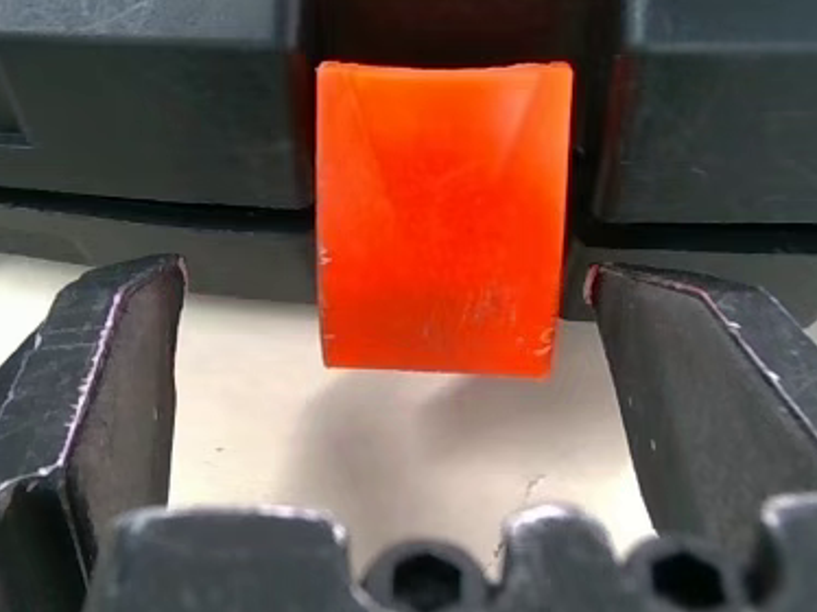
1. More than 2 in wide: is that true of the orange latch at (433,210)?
no
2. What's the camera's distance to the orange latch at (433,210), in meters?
roughly 0.096 m
